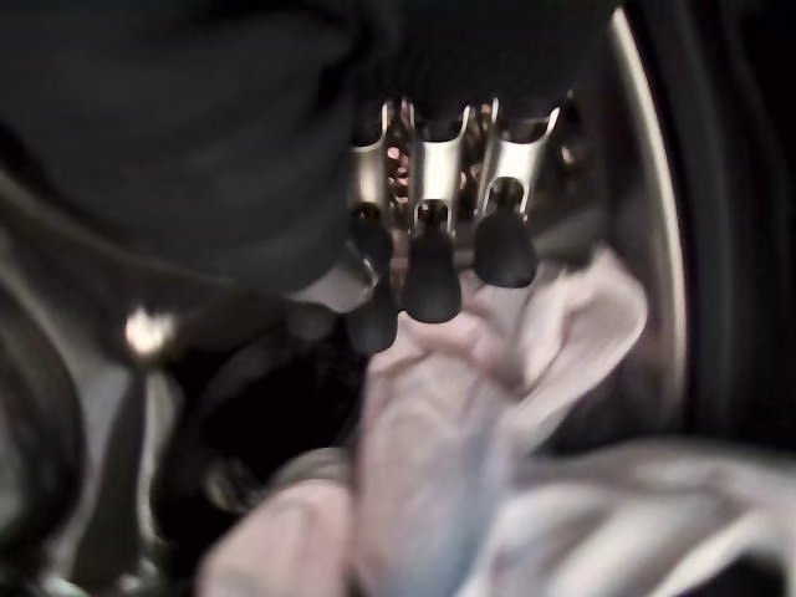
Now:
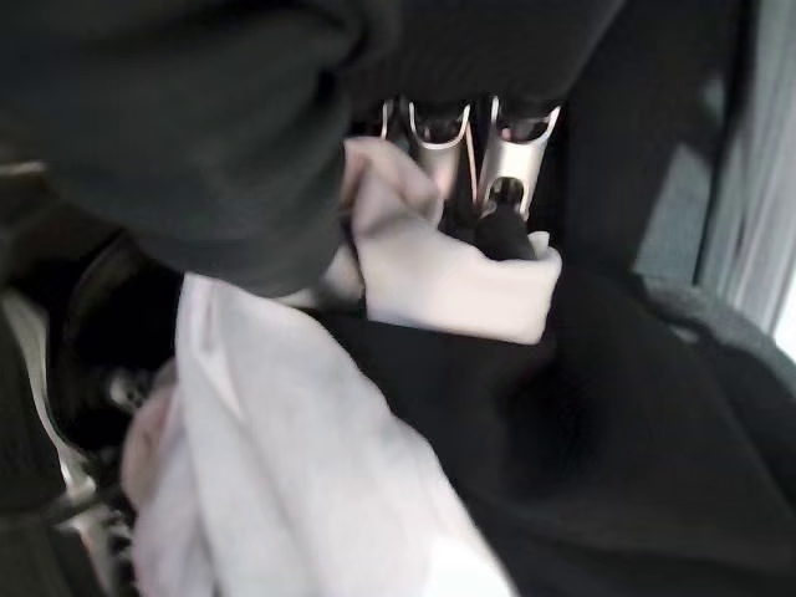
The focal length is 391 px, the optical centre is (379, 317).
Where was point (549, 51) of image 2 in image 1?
on the gripper
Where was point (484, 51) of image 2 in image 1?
on the gripper
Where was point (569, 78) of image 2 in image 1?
on the gripper
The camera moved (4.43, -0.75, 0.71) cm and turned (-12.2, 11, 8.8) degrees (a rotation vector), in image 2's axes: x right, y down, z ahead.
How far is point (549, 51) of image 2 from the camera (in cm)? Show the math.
Same point in image 1: it moves with the camera, so can't triangulate
Depth ~ 6.1 cm
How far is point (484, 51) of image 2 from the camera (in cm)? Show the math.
Same point in image 1: it moves with the camera, so can't triangulate
Depth ~ 6.1 cm
